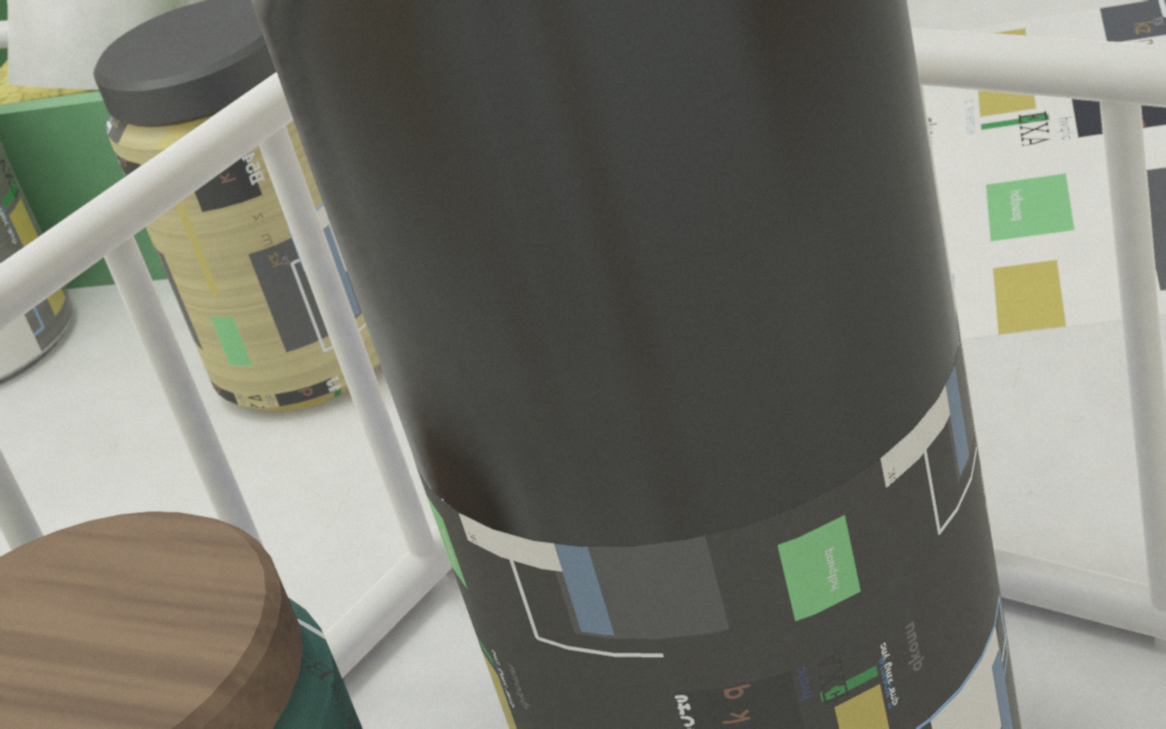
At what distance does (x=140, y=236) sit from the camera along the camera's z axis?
70.8 cm

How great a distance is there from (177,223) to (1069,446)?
26.9 cm

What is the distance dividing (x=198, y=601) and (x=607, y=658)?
0.07 meters

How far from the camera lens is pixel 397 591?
20.00 inches

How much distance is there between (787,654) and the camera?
0.28 meters

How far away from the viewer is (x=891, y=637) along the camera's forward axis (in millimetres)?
285

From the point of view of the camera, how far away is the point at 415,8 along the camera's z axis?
229 millimetres

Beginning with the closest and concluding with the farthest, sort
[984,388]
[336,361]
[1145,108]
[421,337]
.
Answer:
[421,337] < [984,388] < [336,361] < [1145,108]

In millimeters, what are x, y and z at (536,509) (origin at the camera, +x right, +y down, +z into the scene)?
(-6, 20, 269)

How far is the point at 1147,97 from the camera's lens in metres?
0.36

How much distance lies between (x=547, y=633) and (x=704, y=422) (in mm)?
49

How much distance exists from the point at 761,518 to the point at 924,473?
29mm

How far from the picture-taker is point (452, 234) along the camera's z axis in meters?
0.24

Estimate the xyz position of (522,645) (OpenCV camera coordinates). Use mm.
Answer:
(-9, 43, 293)

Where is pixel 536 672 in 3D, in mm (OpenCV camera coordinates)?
(-7, 47, 294)

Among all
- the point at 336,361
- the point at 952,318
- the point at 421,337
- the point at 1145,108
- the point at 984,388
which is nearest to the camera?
the point at 421,337

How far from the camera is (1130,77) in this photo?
358 mm

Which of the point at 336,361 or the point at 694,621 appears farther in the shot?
the point at 336,361

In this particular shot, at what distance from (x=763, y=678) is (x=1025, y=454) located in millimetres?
250

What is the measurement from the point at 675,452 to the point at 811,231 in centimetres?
3.5

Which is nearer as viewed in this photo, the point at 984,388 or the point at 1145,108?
the point at 984,388

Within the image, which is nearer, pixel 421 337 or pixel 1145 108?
pixel 421 337

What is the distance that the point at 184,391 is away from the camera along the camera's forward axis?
439mm
